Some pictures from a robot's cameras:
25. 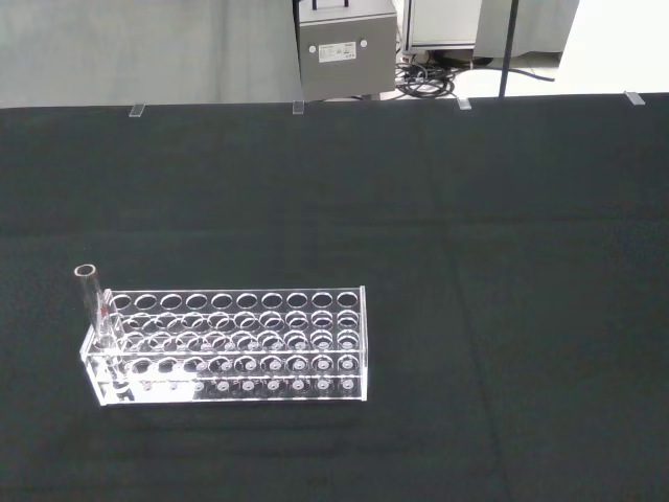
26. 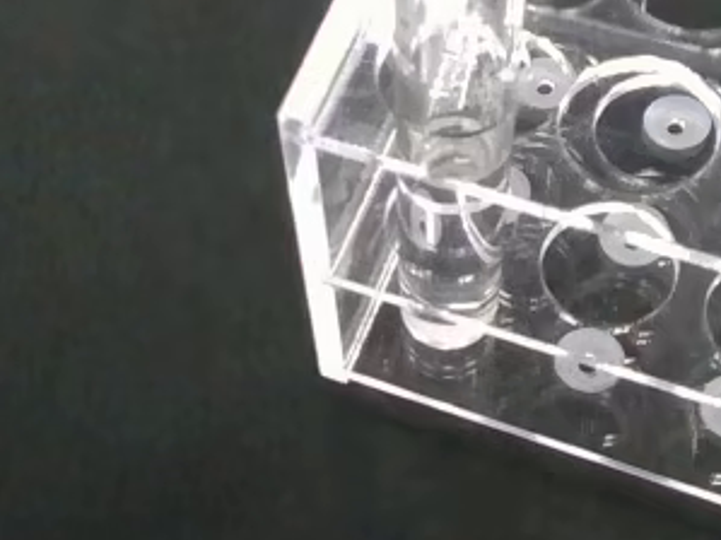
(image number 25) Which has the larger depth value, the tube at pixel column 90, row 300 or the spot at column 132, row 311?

The spot at column 132, row 311.

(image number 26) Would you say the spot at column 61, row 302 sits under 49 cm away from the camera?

yes

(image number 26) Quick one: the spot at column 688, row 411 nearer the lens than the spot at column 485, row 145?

no

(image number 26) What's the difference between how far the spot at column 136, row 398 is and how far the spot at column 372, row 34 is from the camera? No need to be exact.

Just about 5 cm.

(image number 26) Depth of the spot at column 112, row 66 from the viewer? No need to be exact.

I'd estimate 28 cm.

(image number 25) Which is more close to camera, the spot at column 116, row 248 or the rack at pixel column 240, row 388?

The rack at pixel column 240, row 388, it seems.

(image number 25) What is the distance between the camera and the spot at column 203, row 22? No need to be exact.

Somewhere near 188 cm.

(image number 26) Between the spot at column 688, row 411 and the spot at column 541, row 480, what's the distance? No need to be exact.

~3 cm

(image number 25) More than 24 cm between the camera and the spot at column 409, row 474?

yes

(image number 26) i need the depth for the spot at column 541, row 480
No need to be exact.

Maybe 23 cm.

